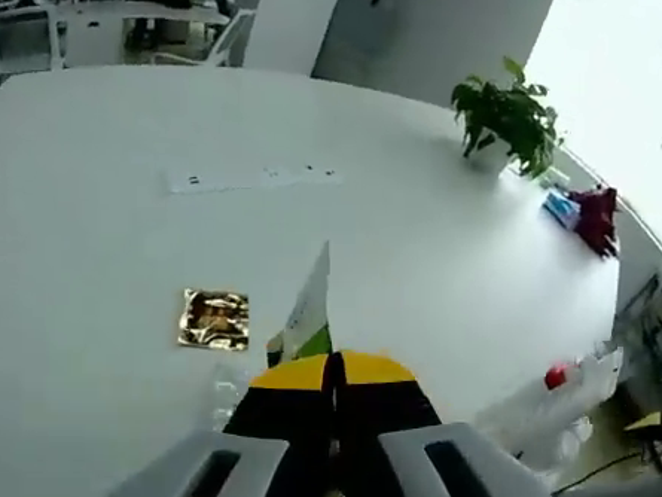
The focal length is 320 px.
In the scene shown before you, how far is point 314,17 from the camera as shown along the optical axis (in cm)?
224.3

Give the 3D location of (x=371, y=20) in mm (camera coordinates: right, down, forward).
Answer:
(458, -2349, 2630)

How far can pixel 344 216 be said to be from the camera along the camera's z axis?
455mm

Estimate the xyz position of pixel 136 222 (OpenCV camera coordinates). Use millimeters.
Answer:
(-222, -24, 310)

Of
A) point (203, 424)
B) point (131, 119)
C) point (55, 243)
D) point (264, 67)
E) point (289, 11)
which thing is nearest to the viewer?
point (203, 424)

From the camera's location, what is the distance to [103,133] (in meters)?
0.39

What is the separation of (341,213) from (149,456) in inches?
15.31

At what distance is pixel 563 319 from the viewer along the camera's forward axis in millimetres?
468

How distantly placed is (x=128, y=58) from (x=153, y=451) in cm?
373.6

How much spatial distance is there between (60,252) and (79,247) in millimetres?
24

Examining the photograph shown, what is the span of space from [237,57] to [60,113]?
2373 mm

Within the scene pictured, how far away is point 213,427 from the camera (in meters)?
0.20

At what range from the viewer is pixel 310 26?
2.29 meters

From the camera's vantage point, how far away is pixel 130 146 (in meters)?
0.40

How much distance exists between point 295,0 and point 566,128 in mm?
2406

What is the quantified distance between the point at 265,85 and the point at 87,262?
2.367ft

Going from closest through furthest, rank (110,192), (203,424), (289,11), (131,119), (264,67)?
(203,424)
(110,192)
(131,119)
(289,11)
(264,67)

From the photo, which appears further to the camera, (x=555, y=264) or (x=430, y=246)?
(x=555, y=264)

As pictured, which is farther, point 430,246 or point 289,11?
point 289,11

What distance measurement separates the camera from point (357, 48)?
2863 mm

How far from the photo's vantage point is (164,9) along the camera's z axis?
1.64 metres

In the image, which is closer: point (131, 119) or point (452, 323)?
point (452, 323)

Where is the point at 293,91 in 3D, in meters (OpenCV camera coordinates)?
(-0.104, -0.448, 0.819)
